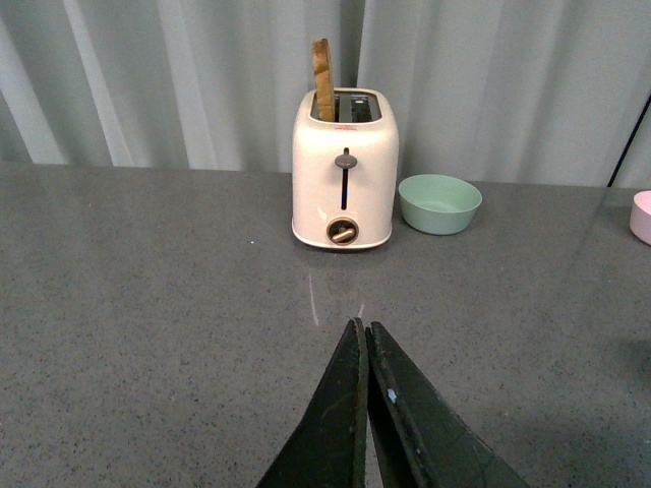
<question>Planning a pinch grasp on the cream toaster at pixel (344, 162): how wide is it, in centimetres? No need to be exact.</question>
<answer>12 centimetres</answer>
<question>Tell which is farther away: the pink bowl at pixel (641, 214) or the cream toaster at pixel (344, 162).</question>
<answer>the pink bowl</answer>
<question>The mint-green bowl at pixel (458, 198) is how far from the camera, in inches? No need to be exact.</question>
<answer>25 inches</answer>
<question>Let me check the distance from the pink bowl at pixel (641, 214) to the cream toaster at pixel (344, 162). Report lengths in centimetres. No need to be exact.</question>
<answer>46 centimetres</answer>
